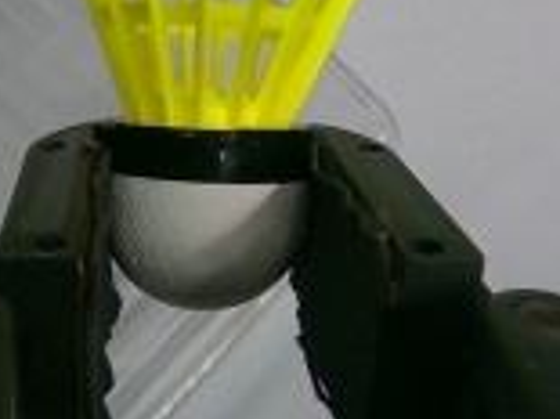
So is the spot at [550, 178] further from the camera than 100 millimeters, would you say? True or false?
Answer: True
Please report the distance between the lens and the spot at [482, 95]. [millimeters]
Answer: 298 millimeters
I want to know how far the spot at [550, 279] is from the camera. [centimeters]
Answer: 29.8 centimeters
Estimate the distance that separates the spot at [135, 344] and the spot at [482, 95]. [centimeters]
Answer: 15.2 centimeters
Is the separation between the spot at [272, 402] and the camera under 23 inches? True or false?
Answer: True
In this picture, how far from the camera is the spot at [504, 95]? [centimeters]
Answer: 30.0 centimeters
